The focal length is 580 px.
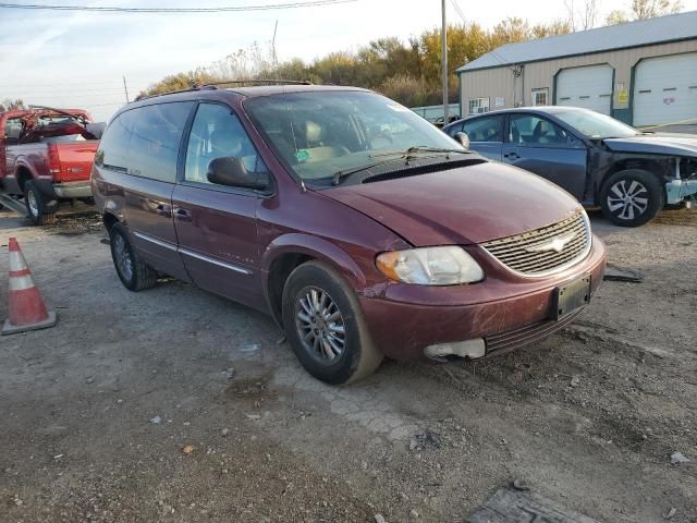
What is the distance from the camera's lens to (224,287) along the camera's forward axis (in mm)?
4227

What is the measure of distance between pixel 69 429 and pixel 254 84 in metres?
2.99

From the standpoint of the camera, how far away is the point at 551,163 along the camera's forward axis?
24.8 ft

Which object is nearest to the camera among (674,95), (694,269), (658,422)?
(658,422)

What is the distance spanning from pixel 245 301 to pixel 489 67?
29.1 metres

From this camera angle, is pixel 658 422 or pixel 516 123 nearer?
pixel 658 422

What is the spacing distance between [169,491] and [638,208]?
6397mm

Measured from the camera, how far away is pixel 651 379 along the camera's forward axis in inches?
130

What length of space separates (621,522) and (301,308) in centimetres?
198

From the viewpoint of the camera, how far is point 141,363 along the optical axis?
4125mm

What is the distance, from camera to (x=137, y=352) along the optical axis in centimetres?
434

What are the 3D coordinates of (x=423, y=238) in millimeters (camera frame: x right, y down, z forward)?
(378, -119, 2939)

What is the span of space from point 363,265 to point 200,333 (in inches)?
83.0

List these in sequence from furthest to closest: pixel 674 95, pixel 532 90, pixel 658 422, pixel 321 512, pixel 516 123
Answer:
pixel 532 90, pixel 674 95, pixel 516 123, pixel 658 422, pixel 321 512

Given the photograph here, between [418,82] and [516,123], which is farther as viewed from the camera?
[418,82]

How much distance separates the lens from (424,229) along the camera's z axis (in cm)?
298

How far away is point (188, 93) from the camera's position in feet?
15.4

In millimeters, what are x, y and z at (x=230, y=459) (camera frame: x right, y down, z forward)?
(-584, 977, 2867)

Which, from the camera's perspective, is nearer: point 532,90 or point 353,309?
point 353,309

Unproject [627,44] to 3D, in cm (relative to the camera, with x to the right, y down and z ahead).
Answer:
(1157, -900, 2403)

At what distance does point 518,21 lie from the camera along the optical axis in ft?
139

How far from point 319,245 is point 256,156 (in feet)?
2.94

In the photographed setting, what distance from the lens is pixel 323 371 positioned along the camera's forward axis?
3465mm
